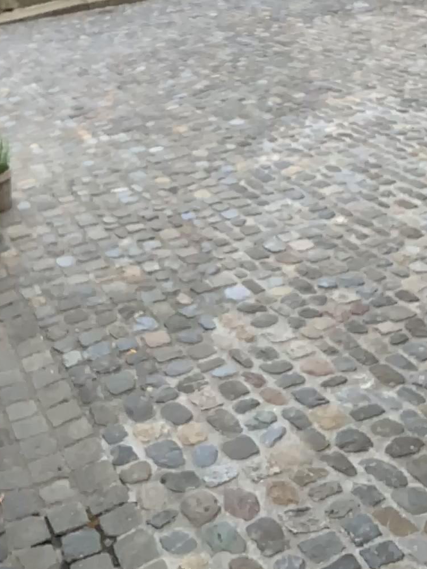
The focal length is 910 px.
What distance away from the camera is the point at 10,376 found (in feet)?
9.83

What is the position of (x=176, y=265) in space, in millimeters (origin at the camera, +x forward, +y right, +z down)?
(3603, -148, -75)

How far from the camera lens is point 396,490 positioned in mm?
2276

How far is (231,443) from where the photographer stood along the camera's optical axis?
2510mm

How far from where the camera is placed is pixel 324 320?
308 centimetres

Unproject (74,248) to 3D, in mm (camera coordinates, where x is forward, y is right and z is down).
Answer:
(3871, -593, -153)

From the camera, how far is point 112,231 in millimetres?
3984

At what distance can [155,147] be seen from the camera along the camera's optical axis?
4.91 metres

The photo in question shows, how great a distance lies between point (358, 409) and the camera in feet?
8.51

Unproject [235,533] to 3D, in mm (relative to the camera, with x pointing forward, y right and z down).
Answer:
(2203, 52, 581)

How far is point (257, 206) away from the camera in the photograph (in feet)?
13.4

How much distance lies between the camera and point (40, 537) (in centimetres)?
228
